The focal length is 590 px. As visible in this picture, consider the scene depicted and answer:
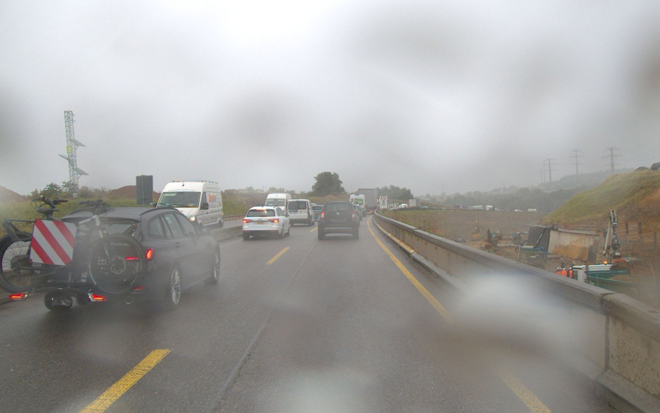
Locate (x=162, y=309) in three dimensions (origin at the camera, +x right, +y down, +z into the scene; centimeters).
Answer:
(-208, 122, 737)

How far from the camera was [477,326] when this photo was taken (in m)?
7.57

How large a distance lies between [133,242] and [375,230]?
24.4m

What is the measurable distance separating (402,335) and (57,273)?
3998mm

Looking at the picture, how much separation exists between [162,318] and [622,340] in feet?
17.2

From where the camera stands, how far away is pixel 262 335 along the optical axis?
23.2 ft

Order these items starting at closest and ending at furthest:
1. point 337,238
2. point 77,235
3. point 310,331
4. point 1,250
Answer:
point 1,250
point 77,235
point 310,331
point 337,238

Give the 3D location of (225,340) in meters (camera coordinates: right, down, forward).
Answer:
(-1.26, 1.55, 7.15)

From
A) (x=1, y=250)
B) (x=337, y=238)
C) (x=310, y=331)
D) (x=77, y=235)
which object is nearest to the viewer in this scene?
(x=1, y=250)

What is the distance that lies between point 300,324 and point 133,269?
7.06 feet

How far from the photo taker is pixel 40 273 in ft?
21.6

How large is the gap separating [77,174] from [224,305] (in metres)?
3.14

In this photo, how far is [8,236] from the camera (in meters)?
6.52

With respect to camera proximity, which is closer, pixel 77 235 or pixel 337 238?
pixel 77 235

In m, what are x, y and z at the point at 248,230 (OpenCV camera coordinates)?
(-3.46, 0.98, 25.14)

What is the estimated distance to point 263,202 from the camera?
25.2m

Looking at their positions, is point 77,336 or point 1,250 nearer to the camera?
point 1,250

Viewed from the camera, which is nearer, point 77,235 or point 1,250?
point 1,250

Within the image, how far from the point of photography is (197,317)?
7.62 metres

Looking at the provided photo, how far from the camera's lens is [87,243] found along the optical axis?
6.80 metres

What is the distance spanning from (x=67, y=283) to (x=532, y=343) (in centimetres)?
527

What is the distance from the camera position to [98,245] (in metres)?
6.88

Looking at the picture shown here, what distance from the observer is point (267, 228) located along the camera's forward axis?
25.2 m
